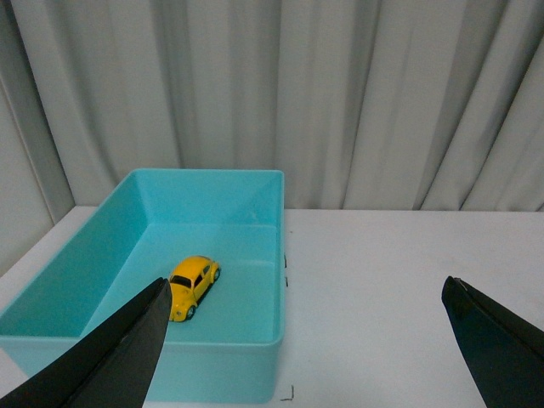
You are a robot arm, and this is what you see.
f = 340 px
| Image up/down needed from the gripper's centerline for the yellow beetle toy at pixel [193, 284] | down |
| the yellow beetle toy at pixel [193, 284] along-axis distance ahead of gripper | 23.1 cm |
